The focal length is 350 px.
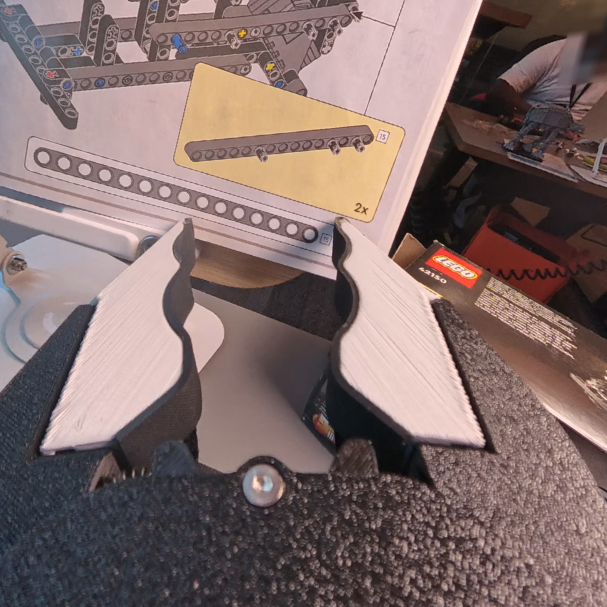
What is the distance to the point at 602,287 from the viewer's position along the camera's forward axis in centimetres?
201.9

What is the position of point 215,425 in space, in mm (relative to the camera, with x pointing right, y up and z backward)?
(-67, -88, -270)

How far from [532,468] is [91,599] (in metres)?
0.07

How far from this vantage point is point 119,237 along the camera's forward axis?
135 mm

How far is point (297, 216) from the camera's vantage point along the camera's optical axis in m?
0.15

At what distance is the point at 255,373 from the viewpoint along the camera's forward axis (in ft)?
1.02

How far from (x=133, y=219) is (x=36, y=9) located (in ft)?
0.27

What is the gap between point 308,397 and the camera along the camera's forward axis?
1.021ft

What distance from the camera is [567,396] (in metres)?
0.19

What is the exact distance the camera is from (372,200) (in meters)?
0.15

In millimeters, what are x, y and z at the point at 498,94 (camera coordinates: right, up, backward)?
(917, 1004, -1679)

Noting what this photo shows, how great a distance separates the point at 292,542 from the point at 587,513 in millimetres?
45

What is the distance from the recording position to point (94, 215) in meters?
0.14

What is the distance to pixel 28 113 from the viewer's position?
0.380 feet

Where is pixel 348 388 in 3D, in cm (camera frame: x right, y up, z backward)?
(0.8, -1.6, -7.5)
